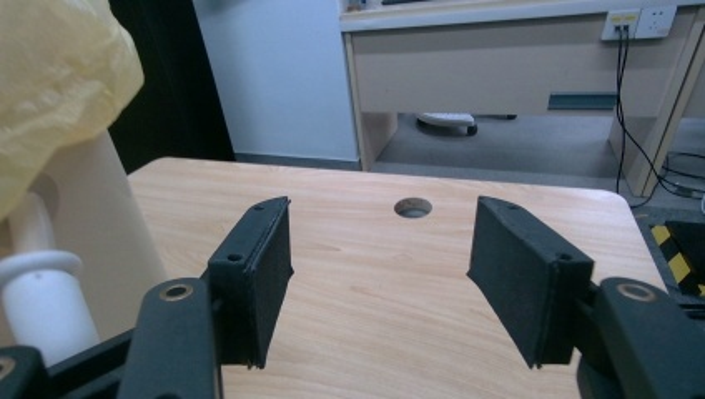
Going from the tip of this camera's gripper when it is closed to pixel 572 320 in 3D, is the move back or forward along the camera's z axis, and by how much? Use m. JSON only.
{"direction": "back", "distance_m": 0.042}

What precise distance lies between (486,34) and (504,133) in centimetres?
78.6

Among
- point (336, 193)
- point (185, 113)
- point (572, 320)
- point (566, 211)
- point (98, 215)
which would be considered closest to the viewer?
point (572, 320)

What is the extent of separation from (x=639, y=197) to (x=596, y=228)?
1243mm

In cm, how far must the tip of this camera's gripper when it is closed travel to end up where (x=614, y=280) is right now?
6.2

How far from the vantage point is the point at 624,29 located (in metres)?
1.11

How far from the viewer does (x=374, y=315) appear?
33.5cm

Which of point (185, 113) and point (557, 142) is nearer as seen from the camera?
point (185, 113)

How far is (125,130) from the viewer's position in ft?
5.17

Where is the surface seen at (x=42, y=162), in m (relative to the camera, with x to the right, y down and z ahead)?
(-0.136, -0.016, 0.158)

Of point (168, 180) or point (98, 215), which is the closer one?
point (98, 215)

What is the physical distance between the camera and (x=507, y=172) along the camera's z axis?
5.316 ft

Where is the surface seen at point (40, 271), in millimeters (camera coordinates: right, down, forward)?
(-121, 28, 139)

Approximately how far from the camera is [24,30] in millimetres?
149

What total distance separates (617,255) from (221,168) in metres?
0.59

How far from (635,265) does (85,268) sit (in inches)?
17.64

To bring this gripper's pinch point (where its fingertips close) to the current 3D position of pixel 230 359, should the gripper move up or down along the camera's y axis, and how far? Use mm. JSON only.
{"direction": "down", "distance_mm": 27}

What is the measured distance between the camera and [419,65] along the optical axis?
143.1 centimetres

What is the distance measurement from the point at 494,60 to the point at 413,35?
12.49 inches

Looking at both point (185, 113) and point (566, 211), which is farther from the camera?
point (185, 113)

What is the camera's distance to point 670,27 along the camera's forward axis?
1.07 m

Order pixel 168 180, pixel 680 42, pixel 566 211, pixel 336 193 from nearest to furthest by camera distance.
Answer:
pixel 566 211 < pixel 336 193 < pixel 168 180 < pixel 680 42

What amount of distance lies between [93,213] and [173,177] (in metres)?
0.49

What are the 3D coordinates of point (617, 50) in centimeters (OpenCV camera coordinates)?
(85.5, -47.8, 115.3)

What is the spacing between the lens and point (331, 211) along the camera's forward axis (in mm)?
488

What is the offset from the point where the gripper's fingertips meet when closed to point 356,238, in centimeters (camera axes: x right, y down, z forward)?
(-0.3, 4.1, 32.0)

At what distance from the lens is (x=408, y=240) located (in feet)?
1.37
